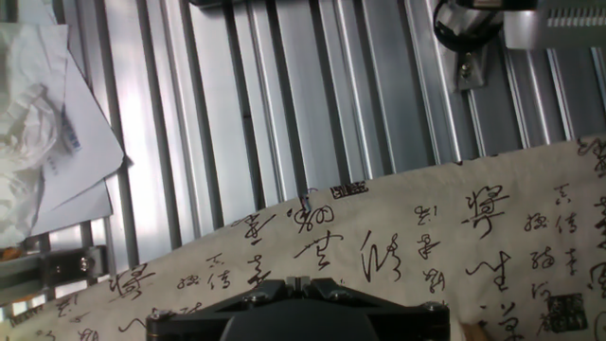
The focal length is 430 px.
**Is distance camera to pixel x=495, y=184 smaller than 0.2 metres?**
No.

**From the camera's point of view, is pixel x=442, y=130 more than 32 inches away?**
No.

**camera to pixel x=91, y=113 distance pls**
387 millimetres.

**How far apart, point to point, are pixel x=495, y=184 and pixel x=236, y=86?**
240 millimetres.

